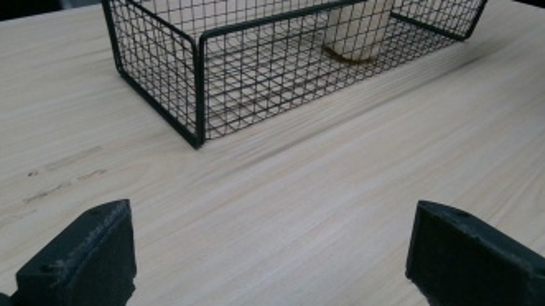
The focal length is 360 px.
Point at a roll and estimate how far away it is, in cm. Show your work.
Location: (358, 32)
Opposite edges: (329, 21), (385, 35)
Apparent size = √((385 - 329)² + (35 - 21)²) = 58 px
Actual size ≈ 5.6 cm
Depth = focal length · actual size / apparent size = 360 · 5.6 / 58 = 34.8 cm
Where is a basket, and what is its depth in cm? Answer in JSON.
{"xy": [196, 81], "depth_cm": 23.1}
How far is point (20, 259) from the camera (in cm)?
19.5
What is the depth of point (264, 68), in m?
0.35
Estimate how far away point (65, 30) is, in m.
0.41
